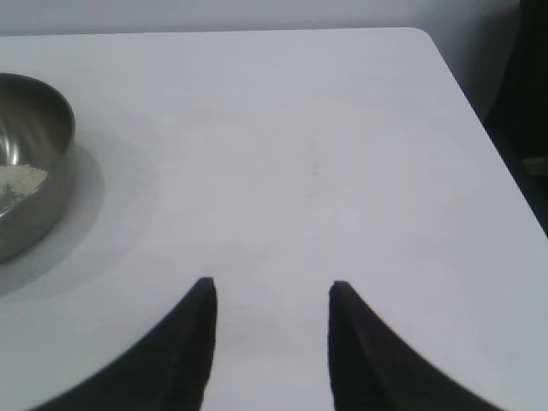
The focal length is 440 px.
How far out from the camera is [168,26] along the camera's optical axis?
0.678 metres

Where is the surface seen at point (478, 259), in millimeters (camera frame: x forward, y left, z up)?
(382, -174, -55)

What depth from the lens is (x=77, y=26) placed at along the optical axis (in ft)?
2.205

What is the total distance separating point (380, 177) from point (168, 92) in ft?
0.906

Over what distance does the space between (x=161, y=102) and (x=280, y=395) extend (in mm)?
359

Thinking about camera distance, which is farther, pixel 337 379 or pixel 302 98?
pixel 302 98

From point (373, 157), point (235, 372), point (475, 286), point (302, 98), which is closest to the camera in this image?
point (235, 372)

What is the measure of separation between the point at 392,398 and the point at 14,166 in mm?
470

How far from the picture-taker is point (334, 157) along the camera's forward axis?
1.519 feet

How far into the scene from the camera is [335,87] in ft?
1.777

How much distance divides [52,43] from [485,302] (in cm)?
61.6

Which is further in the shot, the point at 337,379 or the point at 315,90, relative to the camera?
the point at 315,90

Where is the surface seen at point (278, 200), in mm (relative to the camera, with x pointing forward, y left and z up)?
(425, -2, -5)

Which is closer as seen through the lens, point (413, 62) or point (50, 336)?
point (50, 336)

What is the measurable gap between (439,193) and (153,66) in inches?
15.25

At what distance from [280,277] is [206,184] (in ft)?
0.422

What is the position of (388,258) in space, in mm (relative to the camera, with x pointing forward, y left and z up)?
(382, -97, -54)

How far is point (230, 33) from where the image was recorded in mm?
627

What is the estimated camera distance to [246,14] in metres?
0.668

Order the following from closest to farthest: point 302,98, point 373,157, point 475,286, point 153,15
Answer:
point 475,286
point 373,157
point 302,98
point 153,15

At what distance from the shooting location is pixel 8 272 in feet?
1.232

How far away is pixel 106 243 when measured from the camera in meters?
0.394

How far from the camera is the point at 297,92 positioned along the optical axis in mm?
536
